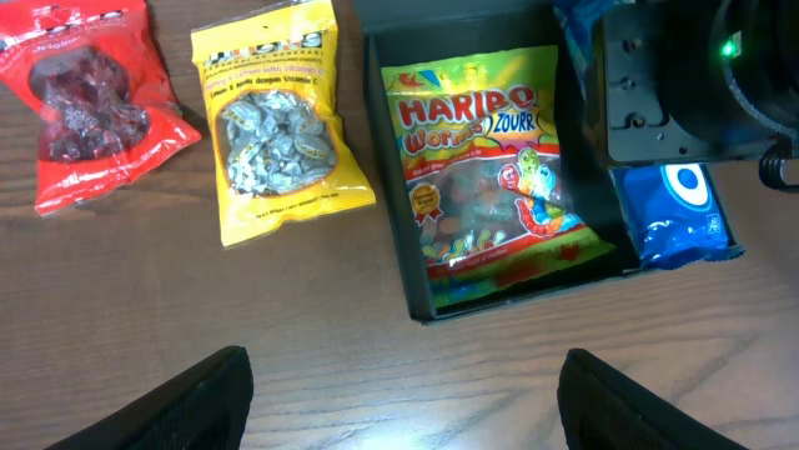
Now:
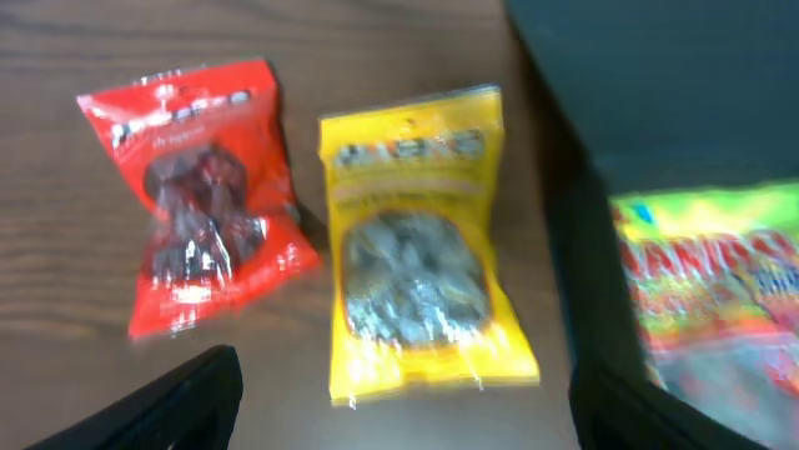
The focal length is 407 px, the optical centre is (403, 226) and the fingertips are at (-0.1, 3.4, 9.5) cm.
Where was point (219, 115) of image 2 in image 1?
[93, 28]
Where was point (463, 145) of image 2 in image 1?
[308, 41]
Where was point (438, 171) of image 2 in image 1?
[289, 61]
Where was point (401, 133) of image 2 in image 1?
[257, 36]
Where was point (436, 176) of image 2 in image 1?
[287, 65]
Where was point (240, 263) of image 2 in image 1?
[131, 145]
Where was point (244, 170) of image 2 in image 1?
[124, 73]
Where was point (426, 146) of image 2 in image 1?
[278, 44]
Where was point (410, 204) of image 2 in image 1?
[268, 86]
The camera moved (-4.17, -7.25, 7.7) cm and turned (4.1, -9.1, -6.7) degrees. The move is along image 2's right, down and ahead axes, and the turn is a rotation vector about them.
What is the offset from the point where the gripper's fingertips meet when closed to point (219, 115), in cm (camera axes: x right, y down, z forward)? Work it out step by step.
Match in image 1: (93, 28)
Lens distortion: small
Corrected for the turn = (93, 28) rotated by (-4.1, 9.1, 6.7) degrees = (212, 52)
Parallax in y = 52 − 115 = -63 px
Pixels from centre = 52 − 226 = -174 px
Depth = (focal length × move down − pixels from centre × move ahead) ÷ parallax = (407 × (-7.25) − (-174) × 7.7) ÷ (-63) = (-2950.75 − (-1339.8)) ÷ (-63) = -1610.95 ÷ (-63) = 25.6 cm
Right of the camera = (x − centre x) × depth ÷ focal length = (219 − 403) × 25.6 ÷ 407 = -11.6 cm
Down from the camera = (y − centre y) × depth ÷ focal length = (115 − 226) × 25.6 ÷ 407 = -7.0 cm
Offset = (right, down, depth) − fingertips = (-11.6, -7.0, 25.6) − (-0.1, 3.4, 9.5) = (-11.5, -10.4, 16.1) cm
Would closing now pinch that exact spot? no
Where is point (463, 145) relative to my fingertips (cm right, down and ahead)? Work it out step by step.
Match in image 1: (308, 41)
Lens distortion: small
Corrected for the turn = (308, 41) rotated by (-4.1, 9.1, 6.7) degrees = (395, 73)
Parallax in y = 73 − 145 = -72 px
Pixels from centre = 73 − 226 = -153 px
Depth = (focal length × move down − pixels from centre × move ahead) ÷ parallax = (407 × (-7.25) − (-153) × 7.7) ÷ (-72) = (-2950.75 − (-1178.1)) ÷ (-72) = -1772.65 ÷ (-72) = 24.6 cm
Right of the camera = (x − centre x) × depth ÷ focal length = (463 − 403) × 24.6 ÷ 407 = 3.6 cm
Down from the camera = (y − centre y) × depth ÷ focal length = (145 − 226) × 24.6 ÷ 407 = -4.9 cm
Offset = (right, down, depth) − fingertips = (3.6, -4.9, 24.6) − (-0.1, 3.4, 9.5) = (3.7, -8.3, 15.1) cm
Would closing now pinch that exact spot? no
